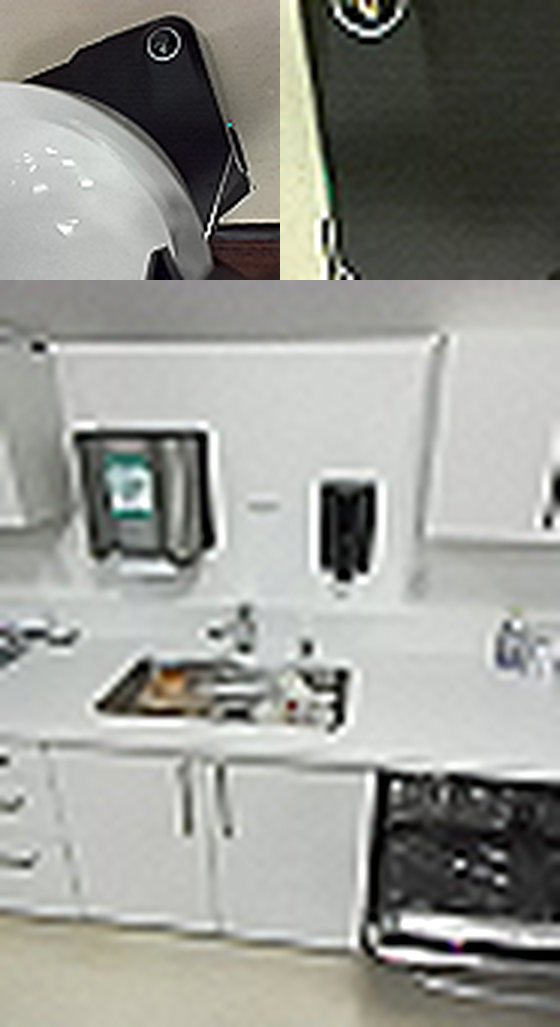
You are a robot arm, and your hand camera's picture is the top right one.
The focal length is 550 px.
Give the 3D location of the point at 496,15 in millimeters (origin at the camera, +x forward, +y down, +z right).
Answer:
(437, -99, 61)

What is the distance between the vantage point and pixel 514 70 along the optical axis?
0.427 meters

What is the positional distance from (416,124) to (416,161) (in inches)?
1.10

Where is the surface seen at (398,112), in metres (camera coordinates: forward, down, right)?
(0.426, -0.021, -0.014)

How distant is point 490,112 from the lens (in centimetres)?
42.2

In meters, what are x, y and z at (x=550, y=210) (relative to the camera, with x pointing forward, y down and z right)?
(0.403, 0.053, 0.098)

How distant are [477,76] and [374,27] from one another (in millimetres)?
86

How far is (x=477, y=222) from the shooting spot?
1.336 ft

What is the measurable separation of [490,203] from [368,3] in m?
0.179

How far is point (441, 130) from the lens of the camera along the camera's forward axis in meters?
0.422

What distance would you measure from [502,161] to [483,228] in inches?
2.05

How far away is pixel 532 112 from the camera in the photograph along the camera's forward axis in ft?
1.376

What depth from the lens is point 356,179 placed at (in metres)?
0.418

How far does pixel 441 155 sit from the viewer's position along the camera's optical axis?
0.419 metres

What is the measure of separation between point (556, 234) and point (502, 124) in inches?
3.65

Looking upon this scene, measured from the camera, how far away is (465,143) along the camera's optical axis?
41.9 cm

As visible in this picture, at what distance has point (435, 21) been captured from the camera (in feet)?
1.434

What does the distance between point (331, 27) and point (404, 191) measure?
136 mm
